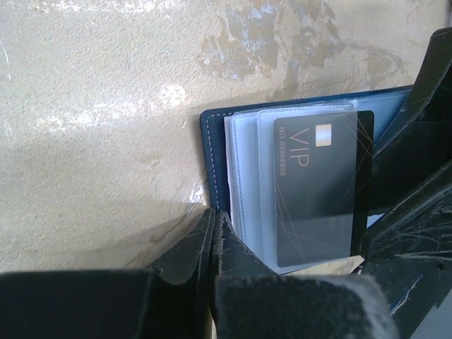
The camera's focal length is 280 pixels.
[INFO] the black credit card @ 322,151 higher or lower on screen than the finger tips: higher
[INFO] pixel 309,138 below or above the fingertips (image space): above
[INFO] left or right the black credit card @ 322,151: right
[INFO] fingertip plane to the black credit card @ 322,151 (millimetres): 28
